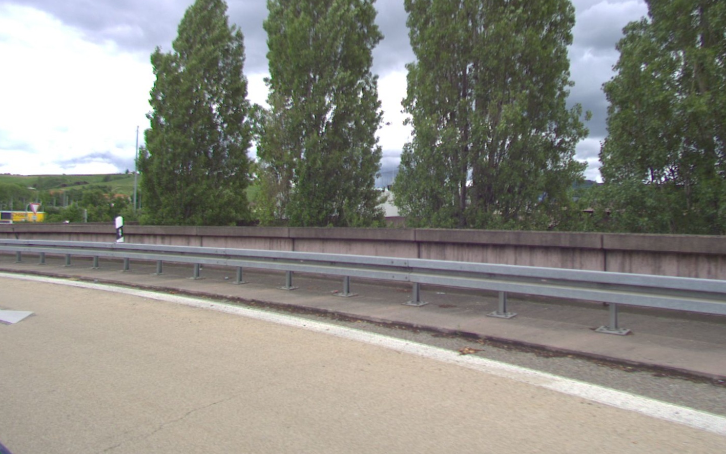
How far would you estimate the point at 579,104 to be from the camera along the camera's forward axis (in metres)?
18.2

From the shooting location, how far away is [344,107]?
893 inches

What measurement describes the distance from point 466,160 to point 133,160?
1893 cm

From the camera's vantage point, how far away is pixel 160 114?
92.5 ft

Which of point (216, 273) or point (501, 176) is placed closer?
point (216, 273)

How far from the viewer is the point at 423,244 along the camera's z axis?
815cm

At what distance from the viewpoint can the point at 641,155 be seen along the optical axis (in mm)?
11819

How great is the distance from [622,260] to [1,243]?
1580 cm

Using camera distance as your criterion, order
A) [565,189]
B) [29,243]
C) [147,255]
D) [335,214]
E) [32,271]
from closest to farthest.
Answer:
[147,255], [32,271], [29,243], [565,189], [335,214]

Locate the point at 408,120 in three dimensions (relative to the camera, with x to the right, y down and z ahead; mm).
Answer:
(1724, -3844, 18834)

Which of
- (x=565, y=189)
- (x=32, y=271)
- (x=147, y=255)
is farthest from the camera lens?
(x=565, y=189)

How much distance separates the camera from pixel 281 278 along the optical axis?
10253 mm

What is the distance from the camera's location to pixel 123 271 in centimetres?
1217

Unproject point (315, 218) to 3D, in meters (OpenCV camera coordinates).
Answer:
(-1.97, -0.35, 22.15)

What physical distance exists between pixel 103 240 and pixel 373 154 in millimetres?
14147

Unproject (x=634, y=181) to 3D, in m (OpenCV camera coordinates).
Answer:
(7.62, -1.23, 13.76)

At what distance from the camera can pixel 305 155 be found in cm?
2510

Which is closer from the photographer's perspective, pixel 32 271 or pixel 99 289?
pixel 99 289

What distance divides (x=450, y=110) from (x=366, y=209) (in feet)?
36.8

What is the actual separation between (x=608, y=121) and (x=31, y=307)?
48.7ft

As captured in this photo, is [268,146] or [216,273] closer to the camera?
[216,273]

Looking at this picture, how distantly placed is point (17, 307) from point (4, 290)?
8.20 feet

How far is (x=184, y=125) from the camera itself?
90.5 ft
